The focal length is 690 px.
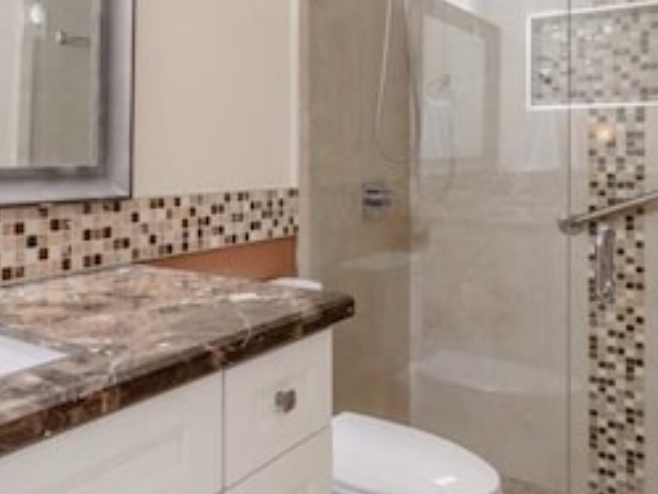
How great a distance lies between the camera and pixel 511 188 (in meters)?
2.43

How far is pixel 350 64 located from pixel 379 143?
303 mm

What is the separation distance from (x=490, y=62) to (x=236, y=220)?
3.59 ft

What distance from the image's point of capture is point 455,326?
2.58 m

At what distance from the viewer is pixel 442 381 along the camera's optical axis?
2582mm

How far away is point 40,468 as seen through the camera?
71 centimetres

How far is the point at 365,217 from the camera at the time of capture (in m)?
2.43

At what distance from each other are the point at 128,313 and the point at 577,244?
173 centimetres

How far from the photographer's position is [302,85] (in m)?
2.11

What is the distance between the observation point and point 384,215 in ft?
8.17

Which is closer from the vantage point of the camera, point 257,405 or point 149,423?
point 149,423

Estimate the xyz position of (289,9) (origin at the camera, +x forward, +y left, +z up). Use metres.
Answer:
(2.04, 0.13, 0.74)

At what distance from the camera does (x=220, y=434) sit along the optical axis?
3.15ft

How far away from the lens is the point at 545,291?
8.10 feet

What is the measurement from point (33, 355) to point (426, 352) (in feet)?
6.06

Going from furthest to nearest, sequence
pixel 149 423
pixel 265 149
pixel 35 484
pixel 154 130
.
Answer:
1. pixel 265 149
2. pixel 154 130
3. pixel 149 423
4. pixel 35 484

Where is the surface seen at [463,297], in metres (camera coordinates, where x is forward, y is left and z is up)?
(2.58, -0.45, -0.16)

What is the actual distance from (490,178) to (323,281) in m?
0.69

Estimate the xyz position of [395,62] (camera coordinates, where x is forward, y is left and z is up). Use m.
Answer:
(2.43, -0.22, 0.67)

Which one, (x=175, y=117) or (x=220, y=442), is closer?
(x=220, y=442)

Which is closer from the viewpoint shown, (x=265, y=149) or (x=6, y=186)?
(x=6, y=186)

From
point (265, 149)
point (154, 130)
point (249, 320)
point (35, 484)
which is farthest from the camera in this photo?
point (265, 149)

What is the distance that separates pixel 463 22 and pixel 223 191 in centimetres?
112
